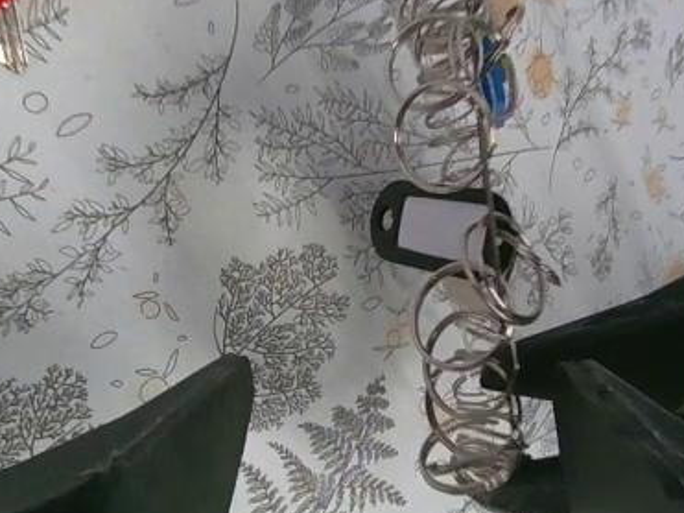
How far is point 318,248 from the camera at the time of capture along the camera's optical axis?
0.864 ft

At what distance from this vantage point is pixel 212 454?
12.2 cm

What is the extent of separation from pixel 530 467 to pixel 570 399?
0.072 ft

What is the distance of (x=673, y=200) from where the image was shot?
1.314 ft

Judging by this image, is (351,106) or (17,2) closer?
(17,2)

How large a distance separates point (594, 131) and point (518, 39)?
6.7 cm

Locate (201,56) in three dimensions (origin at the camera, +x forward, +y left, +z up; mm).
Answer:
(239, 45, 64)

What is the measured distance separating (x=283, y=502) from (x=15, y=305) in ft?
0.36

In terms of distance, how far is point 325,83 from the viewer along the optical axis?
0.27 metres

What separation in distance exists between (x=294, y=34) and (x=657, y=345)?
0.548ft

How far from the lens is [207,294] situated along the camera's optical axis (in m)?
0.24

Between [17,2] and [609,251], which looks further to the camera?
[609,251]

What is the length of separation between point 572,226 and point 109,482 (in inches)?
11.80

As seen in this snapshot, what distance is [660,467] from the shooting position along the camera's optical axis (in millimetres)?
84

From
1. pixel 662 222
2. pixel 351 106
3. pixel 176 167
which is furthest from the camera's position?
pixel 662 222

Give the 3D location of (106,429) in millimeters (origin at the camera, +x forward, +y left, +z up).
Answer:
(104, 33, -24)

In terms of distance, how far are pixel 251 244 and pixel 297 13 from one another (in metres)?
0.08

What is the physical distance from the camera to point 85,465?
0.294ft

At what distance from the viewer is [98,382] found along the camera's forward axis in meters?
0.22

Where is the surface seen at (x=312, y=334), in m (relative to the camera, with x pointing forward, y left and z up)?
(0.261, 0.010, -0.028)

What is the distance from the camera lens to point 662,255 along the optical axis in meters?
0.39

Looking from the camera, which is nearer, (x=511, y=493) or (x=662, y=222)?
(x=511, y=493)

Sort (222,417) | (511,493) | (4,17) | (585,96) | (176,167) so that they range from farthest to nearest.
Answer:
(585,96) > (176,167) > (4,17) > (511,493) > (222,417)
